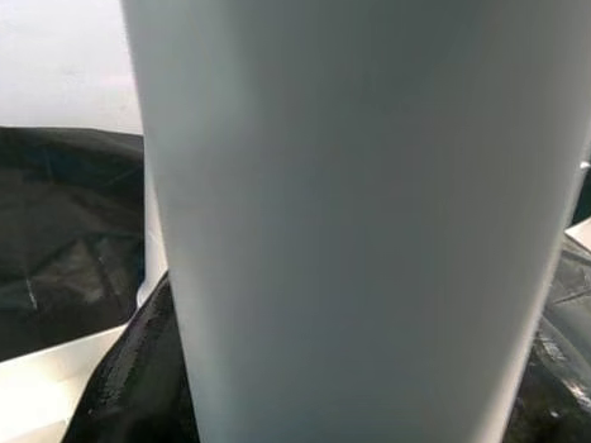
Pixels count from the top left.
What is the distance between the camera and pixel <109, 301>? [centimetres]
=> 38.7
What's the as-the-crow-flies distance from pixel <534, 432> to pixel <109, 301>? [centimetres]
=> 36.6
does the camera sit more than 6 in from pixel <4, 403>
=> Yes.
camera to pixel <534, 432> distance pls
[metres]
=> 0.065
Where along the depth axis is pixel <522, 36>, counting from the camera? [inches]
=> 2.0
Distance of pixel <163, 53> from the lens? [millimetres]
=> 60
